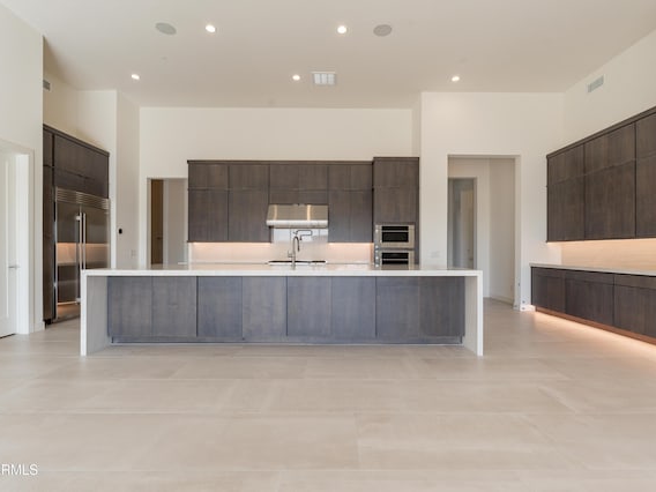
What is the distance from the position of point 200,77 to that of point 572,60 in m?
5.60

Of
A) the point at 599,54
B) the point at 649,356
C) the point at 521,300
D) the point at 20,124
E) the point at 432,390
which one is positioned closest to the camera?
the point at 432,390

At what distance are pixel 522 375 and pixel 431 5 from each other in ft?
12.9

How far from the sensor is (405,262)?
22.4 feet

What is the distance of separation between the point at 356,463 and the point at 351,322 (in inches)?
89.7

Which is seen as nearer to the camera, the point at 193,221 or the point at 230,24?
the point at 230,24

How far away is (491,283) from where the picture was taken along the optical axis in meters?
8.43

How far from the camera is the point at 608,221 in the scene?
5.22 metres

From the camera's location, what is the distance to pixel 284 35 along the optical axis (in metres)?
4.95

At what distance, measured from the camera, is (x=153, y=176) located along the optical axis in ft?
24.6

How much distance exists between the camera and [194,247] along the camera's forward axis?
7360mm

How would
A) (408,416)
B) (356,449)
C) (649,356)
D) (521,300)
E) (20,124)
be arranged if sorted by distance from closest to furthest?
(356,449), (408,416), (649,356), (20,124), (521,300)

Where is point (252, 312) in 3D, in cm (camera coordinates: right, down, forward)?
(-80, 70, 412)

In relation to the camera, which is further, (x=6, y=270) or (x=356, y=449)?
(x=6, y=270)

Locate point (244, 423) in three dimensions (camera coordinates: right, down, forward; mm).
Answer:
(-496, 1049, 2298)

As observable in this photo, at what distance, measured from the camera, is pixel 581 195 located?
580cm

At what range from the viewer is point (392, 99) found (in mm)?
7042

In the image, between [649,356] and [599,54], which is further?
[599,54]

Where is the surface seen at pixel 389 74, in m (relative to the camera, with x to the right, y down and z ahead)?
(0.96, -2.67, 6.05)

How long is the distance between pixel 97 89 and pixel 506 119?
710 centimetres

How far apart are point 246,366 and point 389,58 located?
4.60 m

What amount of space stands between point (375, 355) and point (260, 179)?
4.32m

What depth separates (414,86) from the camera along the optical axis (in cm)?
649
